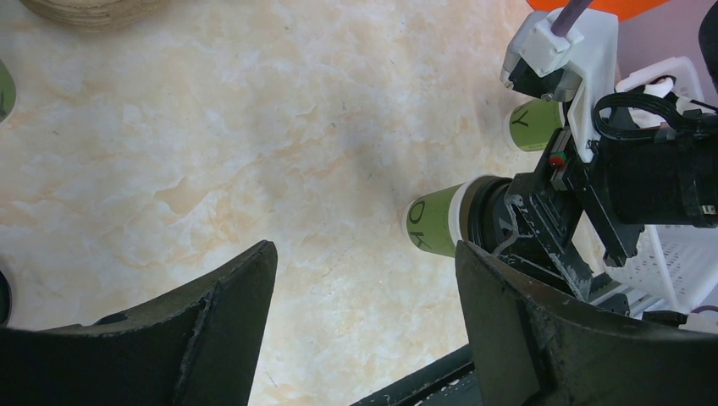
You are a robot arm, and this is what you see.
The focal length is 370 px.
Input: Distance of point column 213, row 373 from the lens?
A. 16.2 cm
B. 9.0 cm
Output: B
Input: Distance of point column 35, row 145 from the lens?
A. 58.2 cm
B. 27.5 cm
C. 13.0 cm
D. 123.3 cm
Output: B
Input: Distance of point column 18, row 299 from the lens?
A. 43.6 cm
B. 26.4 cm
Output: B
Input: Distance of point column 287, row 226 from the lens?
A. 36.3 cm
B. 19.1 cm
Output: A
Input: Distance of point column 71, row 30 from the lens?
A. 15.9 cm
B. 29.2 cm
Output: B
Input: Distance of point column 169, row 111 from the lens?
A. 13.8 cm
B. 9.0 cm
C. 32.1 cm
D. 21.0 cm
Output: C
